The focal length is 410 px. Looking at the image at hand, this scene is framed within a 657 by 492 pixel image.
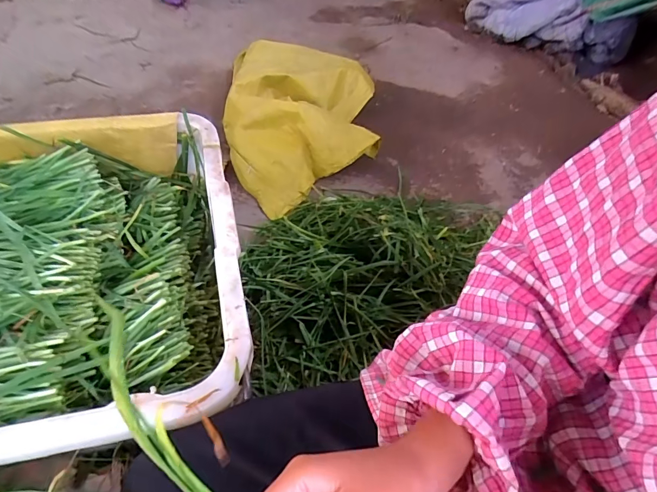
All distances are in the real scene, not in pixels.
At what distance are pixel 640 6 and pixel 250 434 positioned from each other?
1.819 metres

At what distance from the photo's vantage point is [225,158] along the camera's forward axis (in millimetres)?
1134

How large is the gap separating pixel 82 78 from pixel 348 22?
1051 mm

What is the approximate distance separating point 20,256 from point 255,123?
0.697 meters

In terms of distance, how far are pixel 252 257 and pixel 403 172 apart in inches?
20.09

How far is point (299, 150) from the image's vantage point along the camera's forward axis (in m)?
1.048

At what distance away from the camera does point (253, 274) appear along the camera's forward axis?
820 millimetres

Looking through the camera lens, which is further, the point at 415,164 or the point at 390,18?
the point at 390,18

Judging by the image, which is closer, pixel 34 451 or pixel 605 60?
pixel 34 451

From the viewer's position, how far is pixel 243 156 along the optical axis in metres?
1.029

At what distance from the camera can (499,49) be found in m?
1.700

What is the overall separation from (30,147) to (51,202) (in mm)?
127

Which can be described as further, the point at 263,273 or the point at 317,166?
the point at 317,166

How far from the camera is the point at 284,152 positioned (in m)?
1.047

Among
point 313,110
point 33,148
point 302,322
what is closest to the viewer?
point 33,148

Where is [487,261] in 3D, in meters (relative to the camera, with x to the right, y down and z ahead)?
(0.125, 0.013, 0.329)

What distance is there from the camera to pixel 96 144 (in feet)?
1.980

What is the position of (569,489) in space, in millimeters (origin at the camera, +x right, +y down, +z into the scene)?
(159, 161, 278)

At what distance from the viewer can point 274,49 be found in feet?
3.954

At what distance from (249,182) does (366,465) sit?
88.8cm

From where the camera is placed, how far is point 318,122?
1017 millimetres

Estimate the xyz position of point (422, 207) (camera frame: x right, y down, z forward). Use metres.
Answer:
(0.238, -0.099, 1.053)

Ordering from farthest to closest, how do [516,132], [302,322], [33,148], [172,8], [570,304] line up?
[172,8]
[516,132]
[302,322]
[33,148]
[570,304]
